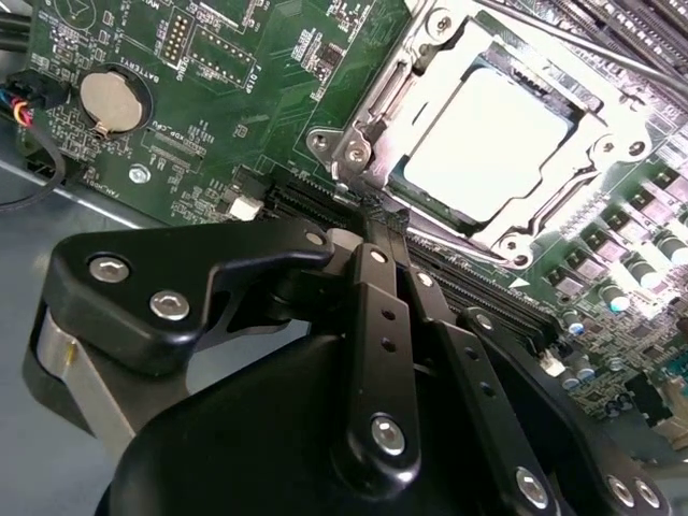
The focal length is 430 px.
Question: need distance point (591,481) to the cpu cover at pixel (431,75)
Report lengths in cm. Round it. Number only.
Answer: 11

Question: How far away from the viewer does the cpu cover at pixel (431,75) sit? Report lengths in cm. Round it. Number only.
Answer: 13

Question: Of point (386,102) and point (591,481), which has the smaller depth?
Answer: point (591,481)

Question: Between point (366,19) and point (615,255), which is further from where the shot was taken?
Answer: point (615,255)

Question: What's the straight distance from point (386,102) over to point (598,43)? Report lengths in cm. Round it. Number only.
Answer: 7

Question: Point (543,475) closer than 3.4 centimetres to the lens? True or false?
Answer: False

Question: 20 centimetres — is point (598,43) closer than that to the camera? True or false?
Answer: True

